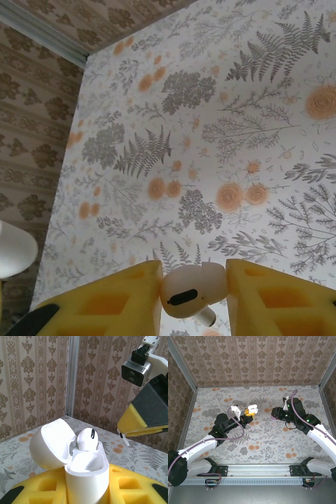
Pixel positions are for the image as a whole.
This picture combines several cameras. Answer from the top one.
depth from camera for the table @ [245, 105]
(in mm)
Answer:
401 millimeters
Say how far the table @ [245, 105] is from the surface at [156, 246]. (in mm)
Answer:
263 millimeters
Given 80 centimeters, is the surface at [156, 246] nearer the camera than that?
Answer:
Yes
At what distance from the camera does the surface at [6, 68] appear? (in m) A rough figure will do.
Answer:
0.72 meters
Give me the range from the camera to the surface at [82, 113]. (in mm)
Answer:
733 millimeters
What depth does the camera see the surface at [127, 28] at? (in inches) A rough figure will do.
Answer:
28 inches
